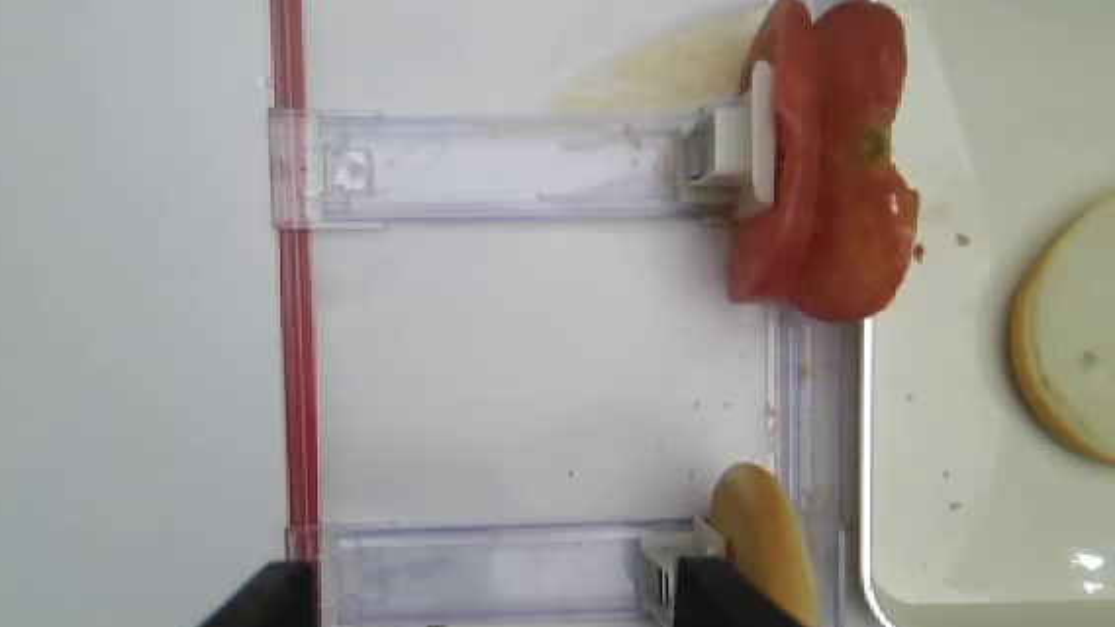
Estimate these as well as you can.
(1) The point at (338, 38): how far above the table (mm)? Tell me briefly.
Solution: It's 0 millimeters up.
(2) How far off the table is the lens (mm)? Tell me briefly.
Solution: The camera is at 327 millimeters.
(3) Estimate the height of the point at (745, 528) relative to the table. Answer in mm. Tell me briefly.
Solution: It's 72 millimeters up.
